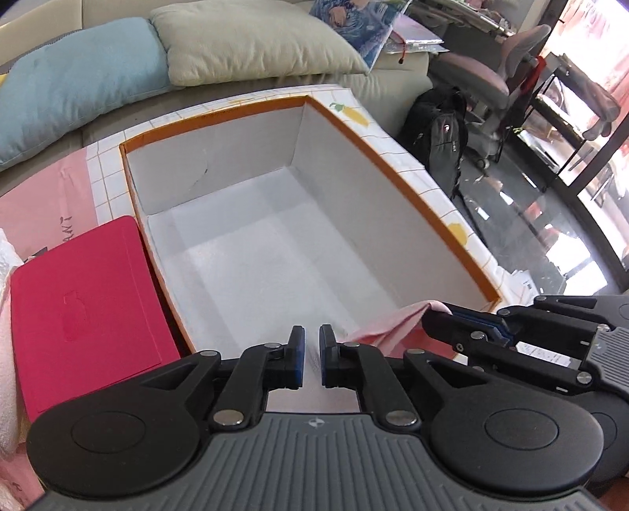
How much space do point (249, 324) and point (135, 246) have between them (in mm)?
139

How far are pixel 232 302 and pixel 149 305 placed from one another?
0.133 metres

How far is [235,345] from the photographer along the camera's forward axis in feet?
0.841

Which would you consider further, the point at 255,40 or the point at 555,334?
the point at 255,40

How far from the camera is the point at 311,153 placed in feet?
1.110

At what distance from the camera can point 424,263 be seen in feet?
0.858

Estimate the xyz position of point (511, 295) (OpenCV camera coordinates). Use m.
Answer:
(0.293, 0.050, 0.365)

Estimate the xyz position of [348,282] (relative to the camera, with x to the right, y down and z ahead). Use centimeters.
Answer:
(3.5, 2.2, 31.3)

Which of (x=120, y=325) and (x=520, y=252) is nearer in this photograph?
(x=120, y=325)

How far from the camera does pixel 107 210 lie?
296 mm

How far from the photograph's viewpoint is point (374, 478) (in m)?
0.041

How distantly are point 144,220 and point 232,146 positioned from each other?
5.13 inches

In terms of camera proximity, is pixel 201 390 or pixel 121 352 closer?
pixel 201 390

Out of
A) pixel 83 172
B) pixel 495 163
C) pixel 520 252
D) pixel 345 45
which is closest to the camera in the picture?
pixel 83 172

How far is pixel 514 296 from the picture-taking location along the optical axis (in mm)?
369

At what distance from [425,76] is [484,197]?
2.256 ft

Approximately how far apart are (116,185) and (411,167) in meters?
0.457

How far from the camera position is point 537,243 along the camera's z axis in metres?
1.178

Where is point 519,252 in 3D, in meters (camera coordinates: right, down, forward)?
(0.934, -0.043, 1.101)

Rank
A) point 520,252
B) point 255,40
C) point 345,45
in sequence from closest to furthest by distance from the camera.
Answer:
point 255,40 → point 345,45 → point 520,252

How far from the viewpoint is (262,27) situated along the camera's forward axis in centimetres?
44.1

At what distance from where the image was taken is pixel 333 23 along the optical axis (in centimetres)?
62.4

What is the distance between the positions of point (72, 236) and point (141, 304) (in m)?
0.243
